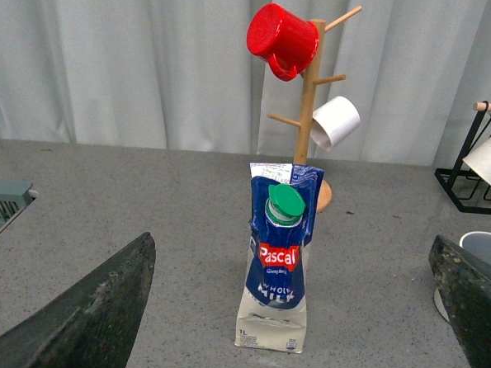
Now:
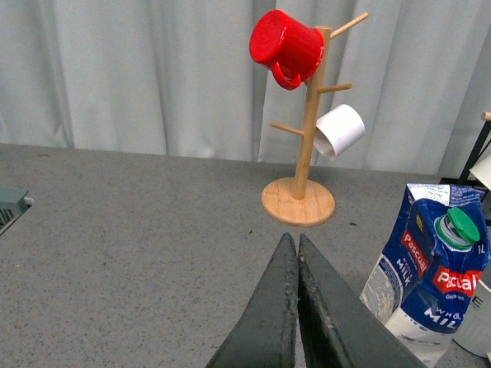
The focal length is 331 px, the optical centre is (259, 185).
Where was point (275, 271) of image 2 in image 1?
on the gripper
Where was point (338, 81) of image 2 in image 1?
[334, 73]
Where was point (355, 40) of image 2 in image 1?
[350, 34]
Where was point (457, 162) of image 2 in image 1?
[452, 153]
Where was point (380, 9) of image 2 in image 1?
[373, 3]
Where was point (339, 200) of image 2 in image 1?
[336, 190]
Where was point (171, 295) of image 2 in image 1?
[173, 280]
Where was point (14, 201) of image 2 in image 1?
[19, 194]
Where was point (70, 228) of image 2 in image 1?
[74, 218]
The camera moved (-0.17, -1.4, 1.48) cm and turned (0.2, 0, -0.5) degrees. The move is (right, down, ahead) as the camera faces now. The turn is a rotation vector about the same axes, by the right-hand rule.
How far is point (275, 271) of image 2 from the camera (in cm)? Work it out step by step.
Match in image 1: it moves with the camera, so can't triangulate
Depth by eye ~ 8.0 cm
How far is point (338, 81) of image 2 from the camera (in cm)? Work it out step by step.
Match in image 1: (334, 73)
Lens distortion: small
Corrected for the turn = (334, 73) rotated by (-0.2, 0, 0.5) degrees = (335, 75)
Disparity in y = 75 - 81 = -6 px, too small to triangulate
Depth by eye ~ 59.7 cm
